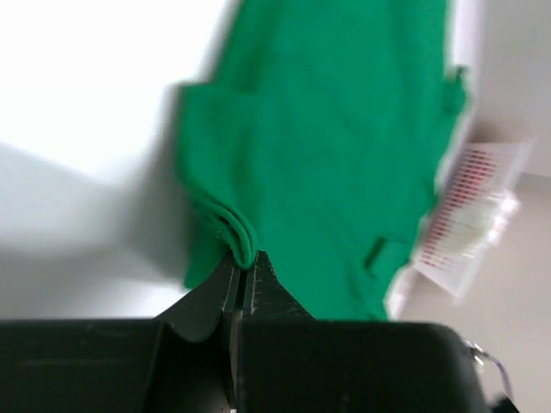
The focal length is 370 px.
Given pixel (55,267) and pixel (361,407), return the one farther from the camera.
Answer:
Pixel (55,267)
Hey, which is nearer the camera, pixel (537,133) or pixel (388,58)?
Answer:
Pixel (388,58)
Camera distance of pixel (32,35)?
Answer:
3.9in
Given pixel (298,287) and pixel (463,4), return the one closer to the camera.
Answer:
Pixel (298,287)
